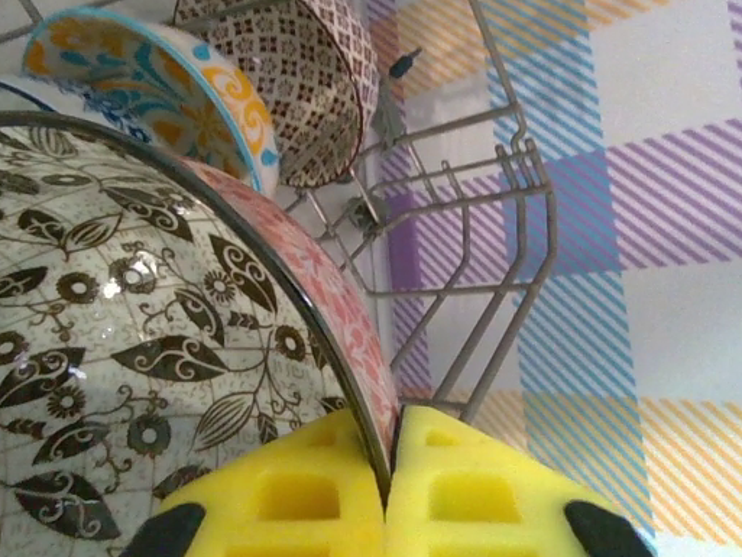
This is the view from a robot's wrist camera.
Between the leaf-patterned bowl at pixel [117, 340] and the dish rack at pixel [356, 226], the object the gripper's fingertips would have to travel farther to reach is the dish rack.
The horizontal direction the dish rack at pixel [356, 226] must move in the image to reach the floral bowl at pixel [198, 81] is left.
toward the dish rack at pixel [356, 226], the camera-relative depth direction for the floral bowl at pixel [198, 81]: farther
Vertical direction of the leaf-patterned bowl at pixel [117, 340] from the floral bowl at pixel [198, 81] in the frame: down
